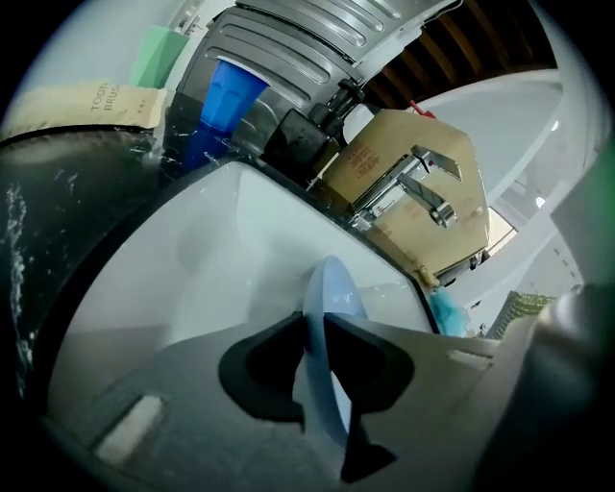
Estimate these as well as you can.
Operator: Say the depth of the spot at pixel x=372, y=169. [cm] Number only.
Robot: 37.1
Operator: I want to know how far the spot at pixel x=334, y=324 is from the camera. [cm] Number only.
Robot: 8.3
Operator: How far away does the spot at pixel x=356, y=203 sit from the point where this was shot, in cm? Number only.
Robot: 26.4
